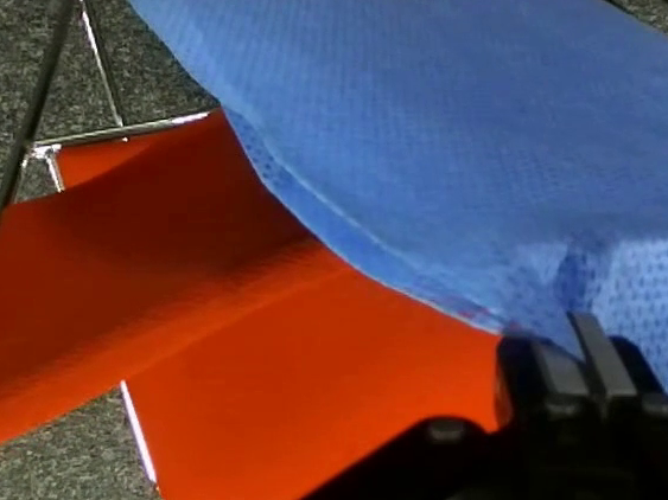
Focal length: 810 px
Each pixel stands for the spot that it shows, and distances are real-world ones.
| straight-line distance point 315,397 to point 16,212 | 28.3 cm. |
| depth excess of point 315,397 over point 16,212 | 18.1 cm. |
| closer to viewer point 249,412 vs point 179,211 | Point 179,211. |
